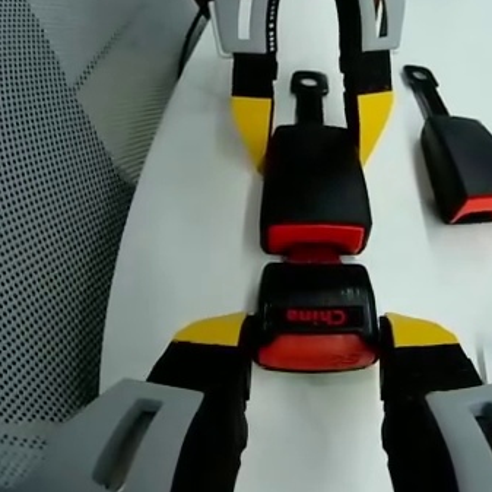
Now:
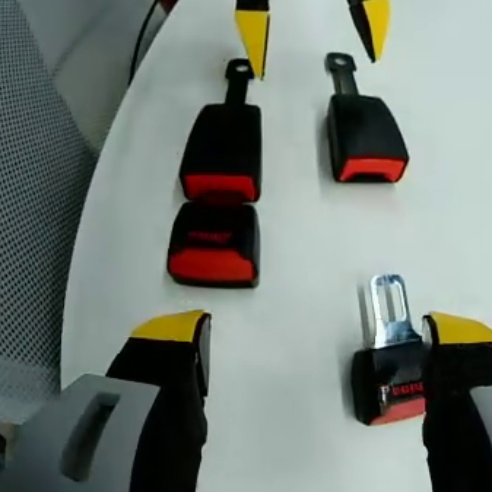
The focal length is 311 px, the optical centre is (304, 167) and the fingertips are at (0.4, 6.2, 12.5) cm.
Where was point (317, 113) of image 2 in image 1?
[409, 135]
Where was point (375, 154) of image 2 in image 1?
out of view
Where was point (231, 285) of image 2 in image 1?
[345, 370]
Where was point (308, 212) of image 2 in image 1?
[418, 262]
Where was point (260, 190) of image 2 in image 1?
[366, 240]
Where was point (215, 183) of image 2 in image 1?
[310, 235]
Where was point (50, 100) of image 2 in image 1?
[73, 114]
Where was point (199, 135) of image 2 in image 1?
[276, 170]
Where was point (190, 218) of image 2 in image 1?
[282, 289]
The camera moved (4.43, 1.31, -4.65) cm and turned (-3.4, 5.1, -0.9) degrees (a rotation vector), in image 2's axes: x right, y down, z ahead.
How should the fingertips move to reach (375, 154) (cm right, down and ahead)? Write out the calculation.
Match in image 1: out of view, so can't triangulate
Depth ~ 20.6 cm
Right of the camera = (x - centre x) * depth / focal length = (375 - 304) * 20.6 / 311 = 4.7 cm
Down from the camera = (y - centre y) * depth / focal length = (154 - 167) * 20.6 / 311 = -0.9 cm
Offset = (right, down, depth) - fingertips = (4.7, -0.9, 20.6) - (0.4, 6.2, 12.5) = (4.3, -7.1, 8.1) cm
Between the fingers? no
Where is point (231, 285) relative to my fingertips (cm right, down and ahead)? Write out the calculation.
Match in image 1: (345, 370)
Lens distortion: too large to triangulate
Depth ~ 16.6 cm
Right of the camera ~ -4.2 cm
Down from the camera ~ 6.8 cm
Offset = (right, down, depth) - fingertips = (-4.2, 6.8, 16.6) - (0.4, 6.2, 12.5) = (-4.6, 0.6, 4.1) cm
Between the fingers? no
